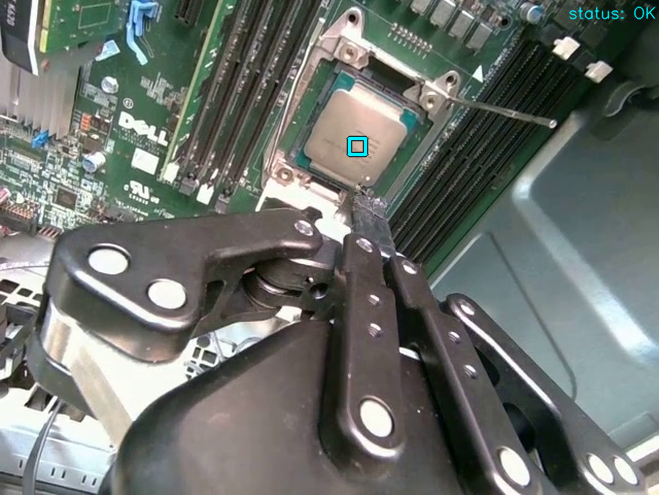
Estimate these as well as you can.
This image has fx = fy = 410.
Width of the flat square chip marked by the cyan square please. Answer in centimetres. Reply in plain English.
Just about 4.3 cm.
